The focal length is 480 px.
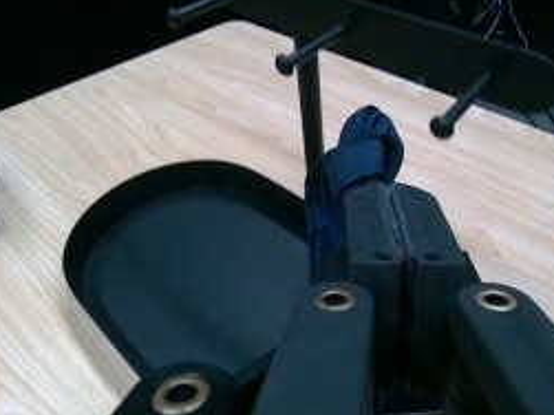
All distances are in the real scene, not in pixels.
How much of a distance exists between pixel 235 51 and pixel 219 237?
0.333 metres

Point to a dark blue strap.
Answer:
[356, 168]

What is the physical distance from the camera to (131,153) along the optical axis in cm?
47.7

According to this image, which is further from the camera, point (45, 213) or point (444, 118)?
point (45, 213)

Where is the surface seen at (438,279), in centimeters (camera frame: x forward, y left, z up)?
(7.8, -2.7, -1.2)

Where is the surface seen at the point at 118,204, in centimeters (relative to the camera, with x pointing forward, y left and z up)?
(39.3, 12.1, 0.3)

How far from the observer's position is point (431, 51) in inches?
7.09

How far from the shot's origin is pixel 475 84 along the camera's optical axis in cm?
15.9

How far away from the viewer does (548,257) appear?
320 millimetres

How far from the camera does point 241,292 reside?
0.332 metres

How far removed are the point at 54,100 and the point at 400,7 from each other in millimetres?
1137

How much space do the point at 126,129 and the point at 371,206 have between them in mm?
446

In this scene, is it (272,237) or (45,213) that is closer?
(272,237)

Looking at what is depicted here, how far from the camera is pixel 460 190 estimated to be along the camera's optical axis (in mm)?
382

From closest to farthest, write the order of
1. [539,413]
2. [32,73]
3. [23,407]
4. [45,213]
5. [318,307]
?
[539,413] → [318,307] → [23,407] → [45,213] → [32,73]

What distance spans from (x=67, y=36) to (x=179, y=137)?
809mm

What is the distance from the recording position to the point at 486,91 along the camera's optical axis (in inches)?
6.78

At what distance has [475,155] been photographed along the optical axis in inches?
16.30
